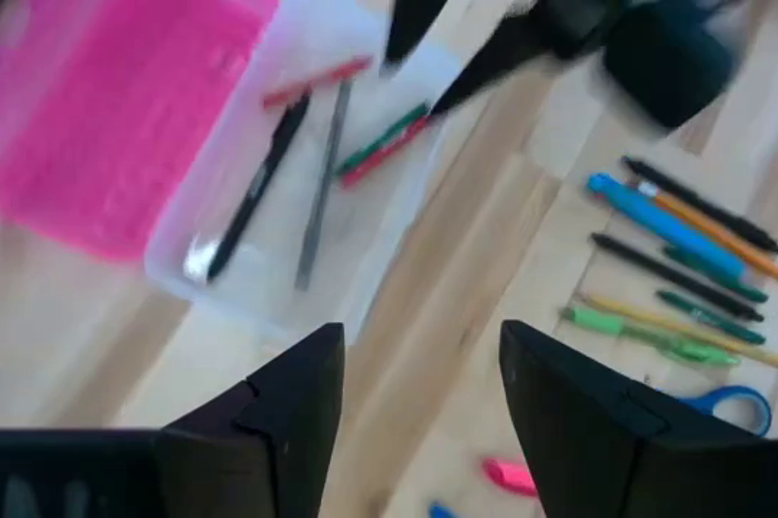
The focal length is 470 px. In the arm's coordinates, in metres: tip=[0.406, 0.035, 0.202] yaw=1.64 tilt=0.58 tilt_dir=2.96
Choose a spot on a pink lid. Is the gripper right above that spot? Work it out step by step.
Pink lid: at (107, 117)
Spot straight below the gripper: (349, 358)
Gap right in the picture ≈ -0.165 m
Gap up in the picture ≈ 0.157 m
Picture right, in the arm's axes = (cos(yaw), sin(yaw)) = (cos(1.64), sin(1.64)) = (-0.069, 0.998)
Picture up, in the arm's axes = (-sin(yaw), cos(yaw)) = (-0.998, -0.069)
Move = gap right · picture right + gap up · picture up = -0.165 · (-0.069, 0.998) + 0.157 · (-0.998, -0.069) = (-0.145, -0.176) m
New position = tip + move = (0.406, 0.035) + (-0.145, -0.176) = (0.261, -0.141) m
Distance to move = √((-0.145)² + (-0.176)²) = 0.228 m
Lined up (within 0.02 m)? 0.228 ≥ 0.02, so no
